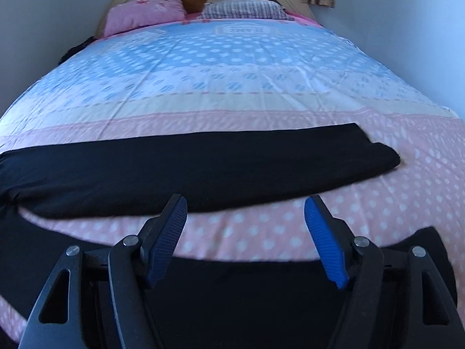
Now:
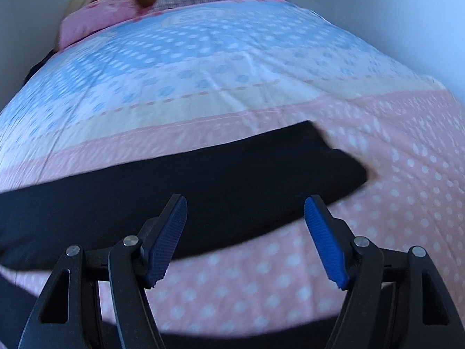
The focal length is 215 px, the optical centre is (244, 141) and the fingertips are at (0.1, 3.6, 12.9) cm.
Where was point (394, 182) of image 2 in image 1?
[417, 169]
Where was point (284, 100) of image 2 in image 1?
[335, 108]
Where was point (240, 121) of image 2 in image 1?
[303, 117]
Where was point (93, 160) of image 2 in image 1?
[169, 128]
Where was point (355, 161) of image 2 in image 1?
[392, 151]
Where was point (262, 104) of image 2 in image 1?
[317, 107]
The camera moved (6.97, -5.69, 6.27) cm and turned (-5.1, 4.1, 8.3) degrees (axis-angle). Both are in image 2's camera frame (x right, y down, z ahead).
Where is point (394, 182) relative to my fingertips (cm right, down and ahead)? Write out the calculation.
Same point in image 1: (417, 169)
Lens distortion: too large to triangulate
Depth: about 18.1 cm
Right of the camera: about 15.8 cm
Down from the camera: about 4.3 cm
Offset = (right, down, depth) - fingertips = (15.8, 4.3, 18.1) - (0.1, 3.6, 12.9) = (15.7, 0.7, 5.2) cm
Is that point where the fingertips would close? no
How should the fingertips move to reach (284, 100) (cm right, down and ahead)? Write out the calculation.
Same point in image 1: (335, 108)
Lens distortion: too large to triangulate
Depth: about 30.6 cm
Right of the camera: about 6.0 cm
Down from the camera: about -5.9 cm
Offset = (right, down, depth) - fingertips = (6.0, -5.9, 30.6) - (0.1, 3.6, 12.9) = (5.9, -9.5, 17.7) cm
Is that point where the fingertips would close? no
